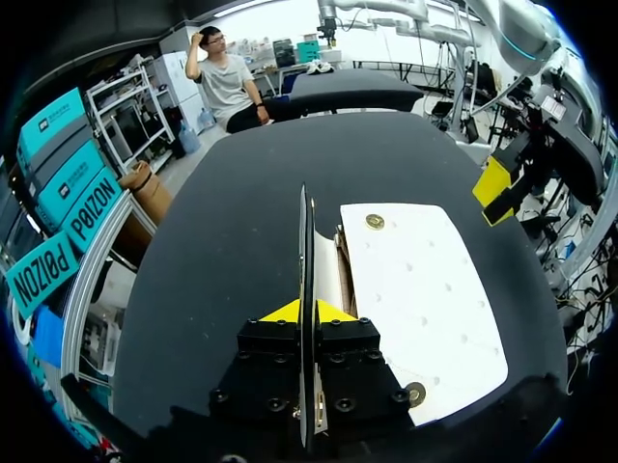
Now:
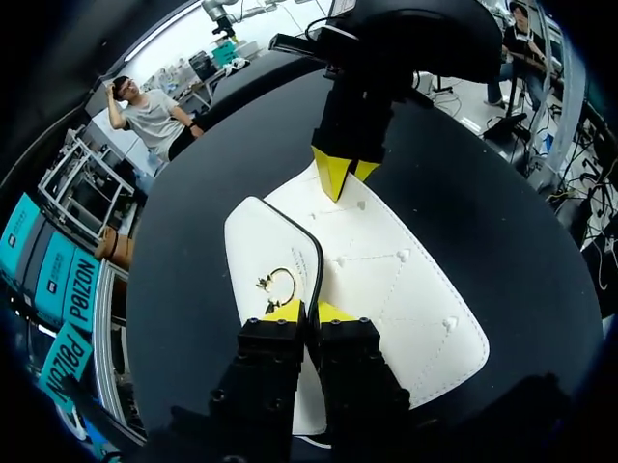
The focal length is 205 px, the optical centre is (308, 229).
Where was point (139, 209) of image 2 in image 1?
[171, 159]
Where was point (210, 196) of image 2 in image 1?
[293, 186]
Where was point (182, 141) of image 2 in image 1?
[246, 116]
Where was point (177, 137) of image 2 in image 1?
[241, 110]
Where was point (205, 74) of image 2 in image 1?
[282, 62]
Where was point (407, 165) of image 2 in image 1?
[475, 236]
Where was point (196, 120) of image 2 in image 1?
[266, 102]
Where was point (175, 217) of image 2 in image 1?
[243, 188]
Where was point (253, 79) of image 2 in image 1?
[342, 90]
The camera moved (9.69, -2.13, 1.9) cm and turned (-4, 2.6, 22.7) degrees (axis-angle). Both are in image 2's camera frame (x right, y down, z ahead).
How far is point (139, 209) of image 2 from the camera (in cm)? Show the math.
Same point in image 1: (171, 159)
Lens distortion: too large to triangulate
Estimated depth ≈ 262.0 cm
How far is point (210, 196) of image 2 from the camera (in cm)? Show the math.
Same point in image 1: (293, 186)
Lens distortion: too large to triangulate
Estimated depth ≈ 31.9 cm
